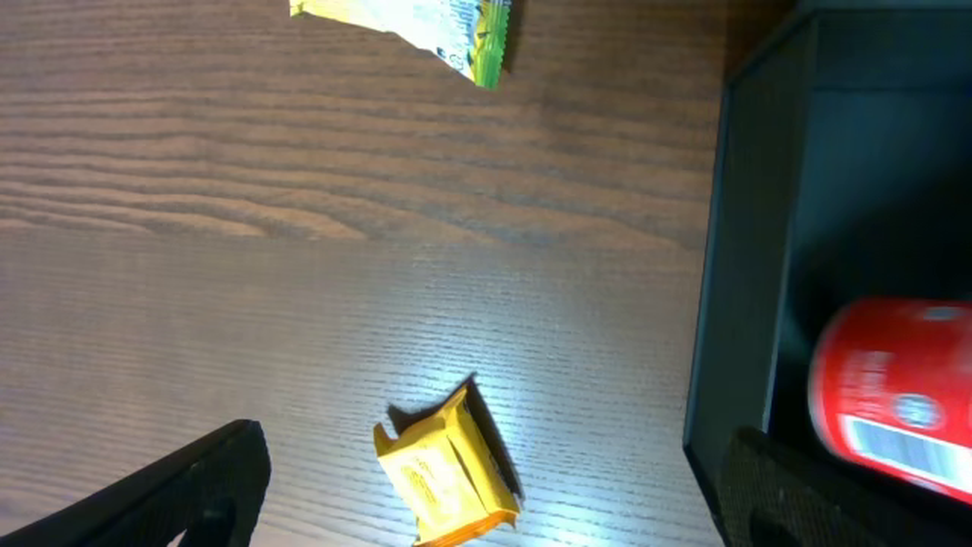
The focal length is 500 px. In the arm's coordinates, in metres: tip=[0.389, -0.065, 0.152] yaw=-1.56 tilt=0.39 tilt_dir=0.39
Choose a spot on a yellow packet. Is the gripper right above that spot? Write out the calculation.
Yellow packet: at (436, 462)
Going straight down, the gripper lands at: (535, 310)
Offset right in the picture ≈ -0.047 m
Offset up in the picture ≈ -0.074 m
Picture right, in the arm's axes = (cos(yaw), sin(yaw)) = (cos(-1.56), sin(-1.56)) = (0.011, -1.000)
Picture up, in the arm's axes = (-sin(yaw), cos(yaw)) = (1.000, 0.011)
Move = offset right * picture right + offset up * picture up = -0.047 * (0.011, -1.000) + (-0.074) * (1.000, 0.011) = (-0.075, 0.046) m
New position = tip + move = (0.389, -0.065) + (-0.075, 0.046) = (0.314, -0.019) m
Length of the move = sqrt((-0.075)^2 + 0.046^2) = 0.088 m
Lined up (within 0.02 m)? 0.088 >= 0.02, so no
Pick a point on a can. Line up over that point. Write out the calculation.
Can: at (892, 359)
Going straight down, the gripper lands at: (535, 310)
Offset right in the picture ≈ 0.129 m
Offset up in the picture ≈ -0.003 m
Picture right, in the arm's axes = (cos(yaw), sin(yaw)) = (cos(-1.56), sin(-1.56)) = (0.011, -1.000)
Picture up, in the arm's axes = (-sin(yaw), cos(yaw)) = (1.000, 0.011)
Move = offset right * picture right + offset up * picture up = 0.129 * (0.011, -1.000) + (-0.003) * (1.000, 0.011) = (-0.002, -0.129) m
New position = tip + move = (0.389, -0.065) + (-0.002, -0.129) = (0.387, -0.194) m
Length of the move = sqrt((-0.002)^2 + (-0.129)^2) = 0.129 m
Lined up already (within 0.02 m)? 0.129 >= 0.02, so no
